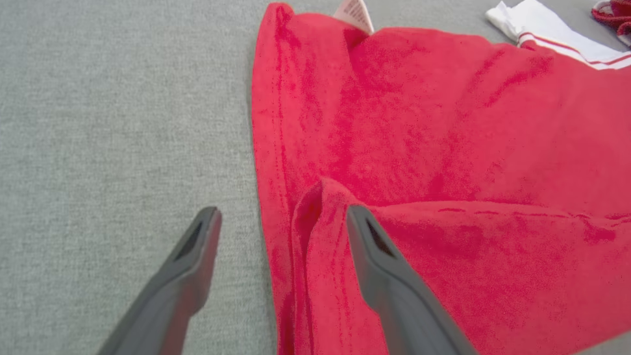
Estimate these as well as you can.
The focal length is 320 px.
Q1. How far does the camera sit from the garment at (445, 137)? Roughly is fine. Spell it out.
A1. twenty-one centimetres

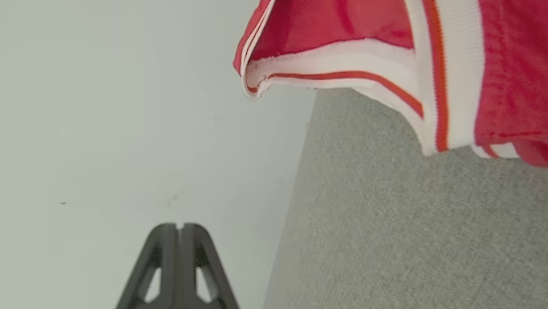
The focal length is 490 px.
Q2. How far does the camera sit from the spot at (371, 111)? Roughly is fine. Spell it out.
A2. thirty-two centimetres

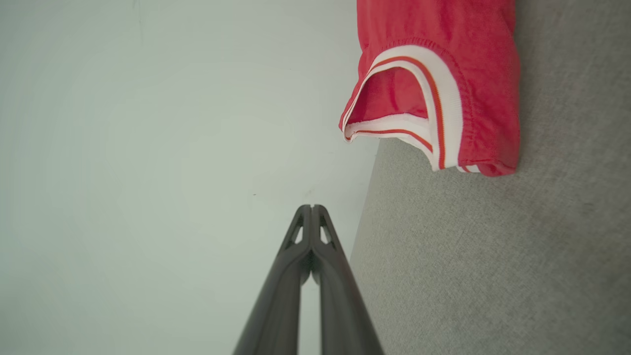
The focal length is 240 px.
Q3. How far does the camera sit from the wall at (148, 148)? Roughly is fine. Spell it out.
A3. forty-six centimetres

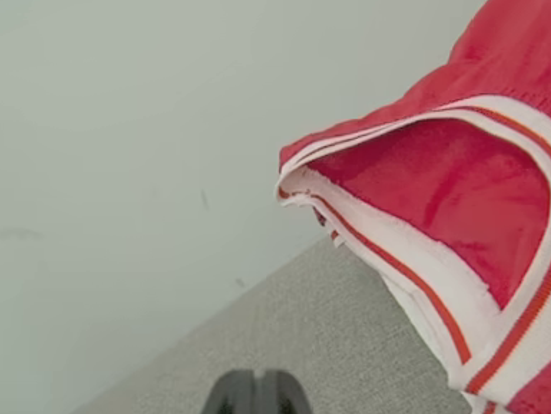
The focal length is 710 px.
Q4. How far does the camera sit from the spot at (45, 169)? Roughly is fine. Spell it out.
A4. sixty-six centimetres

